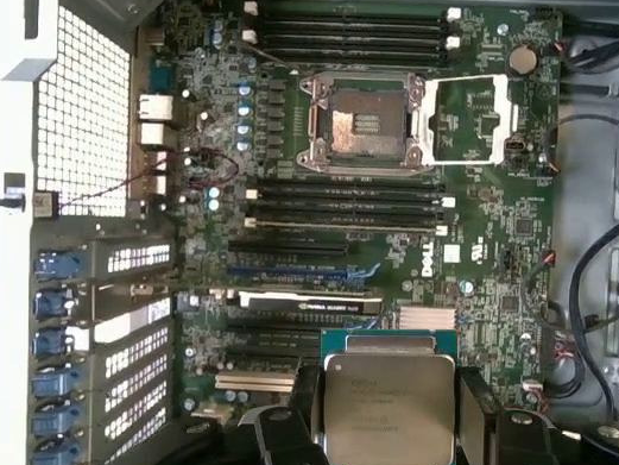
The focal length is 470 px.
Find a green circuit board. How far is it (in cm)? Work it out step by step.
Location: (442, 233)
Edge pixels: (175, 208), (551, 211)
Apparent size = √((551 - 175)² + (211 - 208)²) = 376 px
True size ≈ 28.7 cm
Depth = focal length · true size / apparent size = 470 · 28.7 / 376 = 35.9 cm
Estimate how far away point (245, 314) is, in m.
0.361
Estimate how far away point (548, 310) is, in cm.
35.9
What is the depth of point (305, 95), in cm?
35.5
